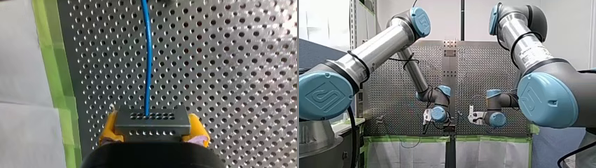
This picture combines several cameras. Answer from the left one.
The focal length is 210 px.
In this picture, how far from the camera is pixel (9, 12)?
[A] 175 millimeters [B] 259 millimeters [C] 384 millimeters
Answer:
[C]
What's the range from the camera to pixel (7, 28)?
[A] 395 millimeters [B] 229 millimeters [C] 133 millimeters
Answer:
[A]
Is it more than 700 millimeters from the camera to pixel (245, 55)?
[A] Yes [B] No
Answer:
[B]
Guess how far pixel (275, 159) is from the lens.
[A] 1402 millimeters [B] 2774 millimeters [C] 709 millimeters [D] 358 millimeters
Answer:
[D]
From pixel (7, 28), how far is pixel (25, 35)?
[A] 16 millimeters [B] 10 millimeters [C] 41 millimeters [D] 26 millimeters
Answer:
[C]
What's the distance from my viewpoint to pixel (239, 69)?
[A] 154 millimeters [B] 34 millimeters [C] 326 millimeters [D] 73 millimeters
Answer:
[C]
